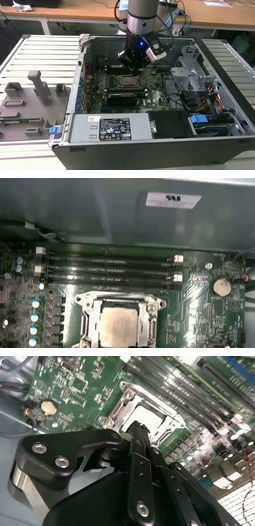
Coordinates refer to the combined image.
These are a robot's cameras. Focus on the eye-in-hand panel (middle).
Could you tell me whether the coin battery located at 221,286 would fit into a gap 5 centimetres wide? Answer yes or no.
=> yes
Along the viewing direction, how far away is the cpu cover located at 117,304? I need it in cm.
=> I'd estimate 21.5 centimetres.
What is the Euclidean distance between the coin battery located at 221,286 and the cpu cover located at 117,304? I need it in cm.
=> About 11.8 centimetres, straight-line.
